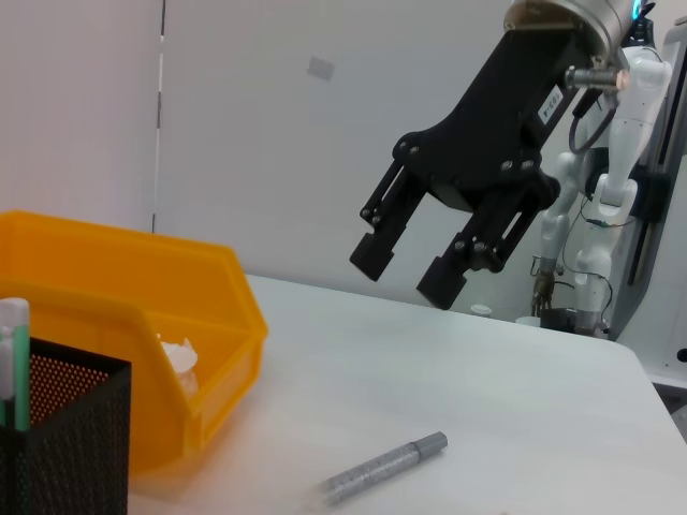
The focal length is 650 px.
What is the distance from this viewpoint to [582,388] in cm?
61.2

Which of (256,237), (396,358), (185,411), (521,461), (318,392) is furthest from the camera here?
(256,237)

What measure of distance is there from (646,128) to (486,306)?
43.86 inches

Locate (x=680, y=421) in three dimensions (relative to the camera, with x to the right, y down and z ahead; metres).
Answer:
(1.010, 0.475, 1.939)

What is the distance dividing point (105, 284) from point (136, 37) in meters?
0.36

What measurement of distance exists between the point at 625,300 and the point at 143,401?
73.95 inches

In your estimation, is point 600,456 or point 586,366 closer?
point 600,456

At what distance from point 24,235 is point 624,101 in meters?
1.65

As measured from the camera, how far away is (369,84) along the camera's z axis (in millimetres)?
768

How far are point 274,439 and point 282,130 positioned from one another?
44.0 centimetres

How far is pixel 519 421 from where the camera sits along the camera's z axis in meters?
0.54

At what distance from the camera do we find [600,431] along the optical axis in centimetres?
53.6

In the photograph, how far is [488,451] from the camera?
486mm

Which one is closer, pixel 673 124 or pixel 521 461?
pixel 521 461

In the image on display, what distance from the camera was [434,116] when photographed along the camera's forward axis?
2.506 feet

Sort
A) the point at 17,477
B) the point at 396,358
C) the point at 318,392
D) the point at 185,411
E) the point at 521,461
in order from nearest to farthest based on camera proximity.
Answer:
the point at 17,477 → the point at 185,411 → the point at 521,461 → the point at 318,392 → the point at 396,358

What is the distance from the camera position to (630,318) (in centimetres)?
195.5

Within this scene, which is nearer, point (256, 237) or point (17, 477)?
point (17, 477)

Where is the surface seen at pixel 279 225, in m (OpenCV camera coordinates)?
(-0.071, -0.043, 0.828)

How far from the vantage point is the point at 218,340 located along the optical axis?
491 mm

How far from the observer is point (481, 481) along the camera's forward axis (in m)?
0.45

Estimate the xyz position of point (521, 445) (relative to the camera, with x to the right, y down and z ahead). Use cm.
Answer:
(14.0, 14.1, 49.8)

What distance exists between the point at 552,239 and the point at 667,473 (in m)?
1.90
